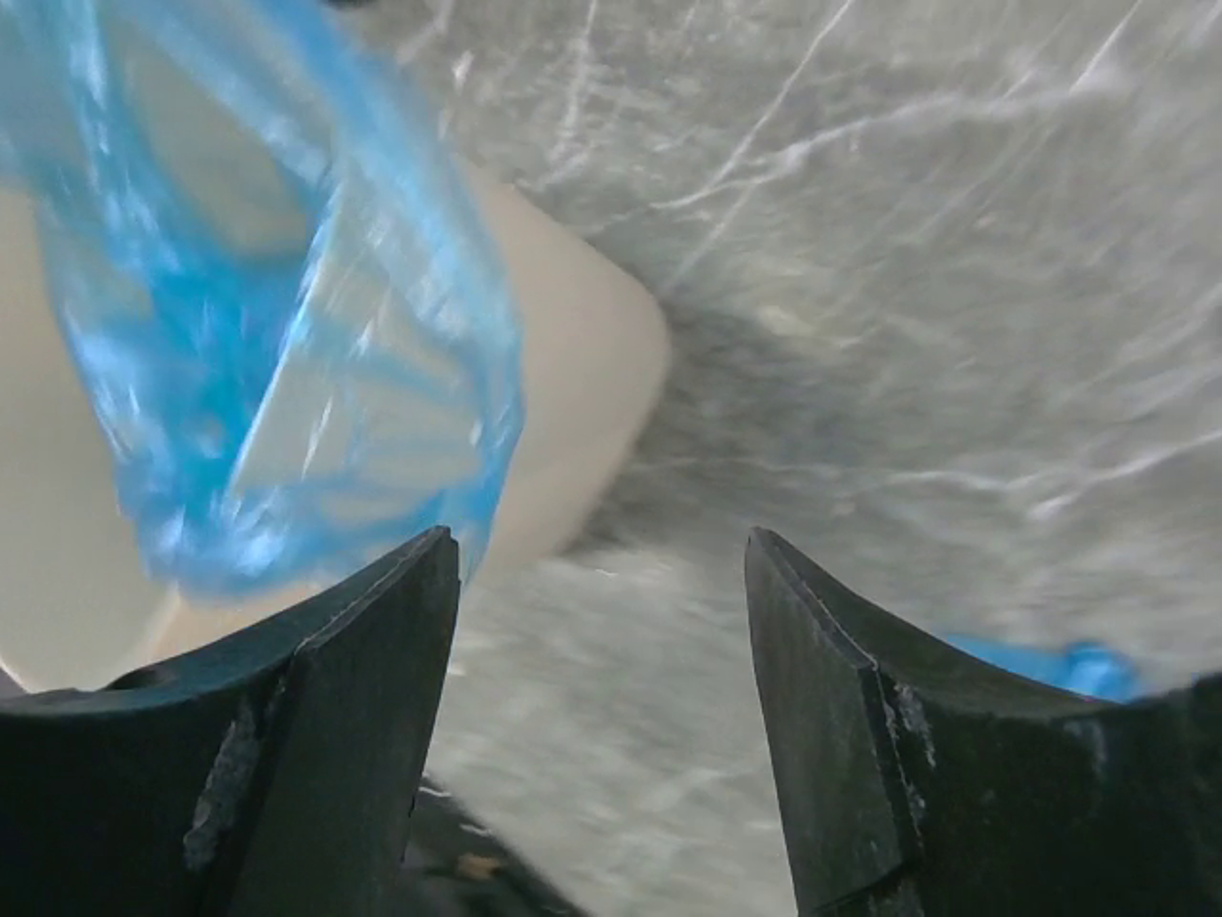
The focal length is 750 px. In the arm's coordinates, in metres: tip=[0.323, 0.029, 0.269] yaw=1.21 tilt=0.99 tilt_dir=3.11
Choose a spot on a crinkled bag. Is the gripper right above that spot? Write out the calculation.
Crinkled bag: at (333, 220)
Going straight down, the gripper lands at: (847, 507)
Gap right in the image ≈ -0.064 m
Gap up in the image ≈ 0.073 m
Image right, in the arm's axes = (cos(yaw), sin(yaw)) = (cos(1.21), sin(1.21)) = (0.353, 0.936)
Image up, in the arm's axes = (-sin(yaw), cos(yaw)) = (-0.936, 0.353)
Move = gap right × image right + gap up × image up = -0.064 × (0.353, 0.936) + 0.073 × (-0.936, 0.353) = (-0.091, -0.034) m
New position = tip + move = (0.323, 0.029) + (-0.091, -0.034) = (0.232, -0.005) m
Length of the move = √((-0.091)² + (-0.034)²) = 0.097 m
Lined up (within 0.02 m)? 0.097 ≥ 0.02, so no
